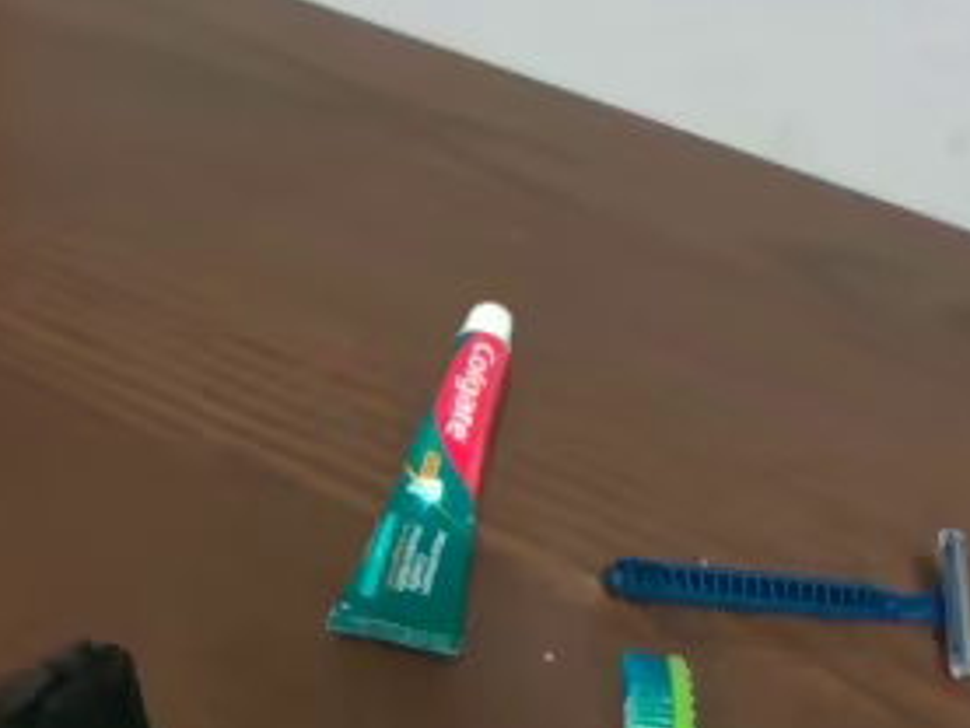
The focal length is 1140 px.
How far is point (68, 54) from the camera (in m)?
0.527
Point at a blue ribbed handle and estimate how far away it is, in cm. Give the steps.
Location: (733, 589)
Edge pixels: (604, 575), (941, 613)
Apparent span = √((941 − 604)² + (613 − 575)²) = 339 px
Actual span ≈ 10.6 cm
Depth = focal length × actual span ÷ apparent span = 1140 × 10.6 ÷ 339 = 35.6 cm
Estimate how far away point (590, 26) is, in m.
0.616
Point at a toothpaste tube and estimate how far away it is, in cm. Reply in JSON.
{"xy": [397, 607], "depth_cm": 29.6}
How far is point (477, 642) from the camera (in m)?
0.305
